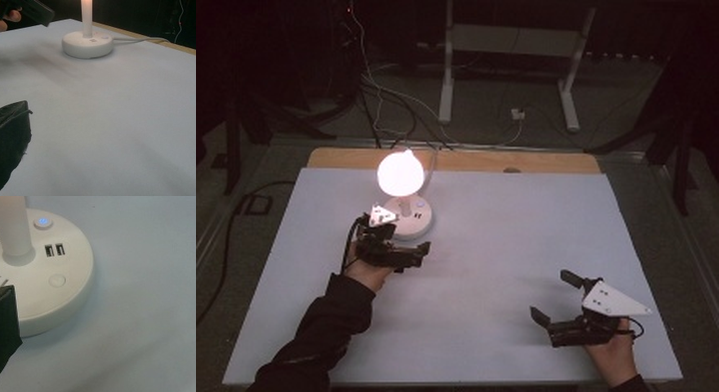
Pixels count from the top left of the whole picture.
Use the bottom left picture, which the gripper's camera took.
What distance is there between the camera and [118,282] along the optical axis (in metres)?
0.210

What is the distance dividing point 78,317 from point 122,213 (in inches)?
5.75

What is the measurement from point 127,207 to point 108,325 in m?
0.159

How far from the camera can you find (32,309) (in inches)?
6.06

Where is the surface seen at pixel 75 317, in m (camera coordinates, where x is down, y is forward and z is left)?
(0.019, 0.186, 0.018)

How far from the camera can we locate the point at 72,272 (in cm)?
17.4

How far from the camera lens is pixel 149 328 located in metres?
0.188

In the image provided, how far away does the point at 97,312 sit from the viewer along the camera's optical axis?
0.625ft

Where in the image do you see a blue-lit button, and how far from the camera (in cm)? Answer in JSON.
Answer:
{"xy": [43, 223], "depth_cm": 19.4}

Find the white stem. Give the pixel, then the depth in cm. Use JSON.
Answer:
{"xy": [5, 207], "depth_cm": 13.1}

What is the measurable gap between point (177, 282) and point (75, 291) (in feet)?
0.354

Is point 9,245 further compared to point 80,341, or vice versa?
point 80,341

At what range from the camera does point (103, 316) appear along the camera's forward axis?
189 mm

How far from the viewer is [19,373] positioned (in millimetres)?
159

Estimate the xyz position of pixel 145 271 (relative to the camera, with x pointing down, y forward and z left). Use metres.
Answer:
(-0.022, 0.221, -0.047)

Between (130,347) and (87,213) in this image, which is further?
(87,213)

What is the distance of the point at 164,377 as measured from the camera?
16.8cm

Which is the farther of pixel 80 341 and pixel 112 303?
pixel 112 303

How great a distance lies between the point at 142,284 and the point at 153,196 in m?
0.147
